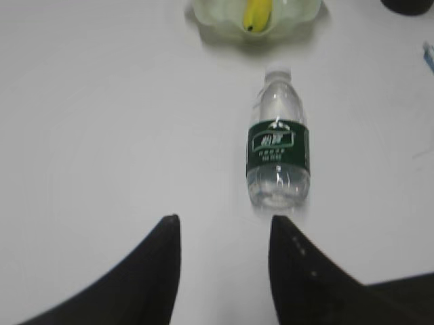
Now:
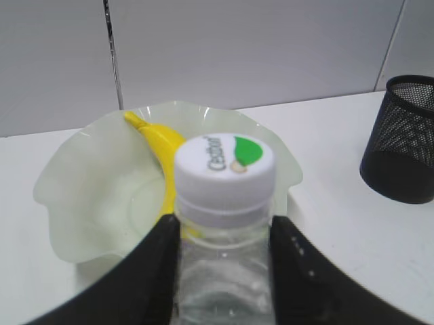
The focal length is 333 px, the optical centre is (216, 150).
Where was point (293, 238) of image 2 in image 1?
on the gripper
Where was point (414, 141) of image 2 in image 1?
out of view
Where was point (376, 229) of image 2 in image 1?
[375, 30]
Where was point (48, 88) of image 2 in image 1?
out of view
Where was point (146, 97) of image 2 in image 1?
out of view
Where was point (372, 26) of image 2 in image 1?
out of view
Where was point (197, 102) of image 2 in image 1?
out of view
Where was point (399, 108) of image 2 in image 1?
out of view
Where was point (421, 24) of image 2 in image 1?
out of view
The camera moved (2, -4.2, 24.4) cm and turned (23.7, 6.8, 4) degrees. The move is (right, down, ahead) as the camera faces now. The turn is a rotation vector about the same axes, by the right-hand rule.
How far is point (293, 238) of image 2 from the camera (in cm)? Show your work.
Same point in image 1: it moves with the camera, so can't triangulate
Estimated depth ~ 9.8 cm
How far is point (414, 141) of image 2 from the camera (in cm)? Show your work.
Same point in image 1: out of view, so can't triangulate
Estimated depth ~ 29.5 cm
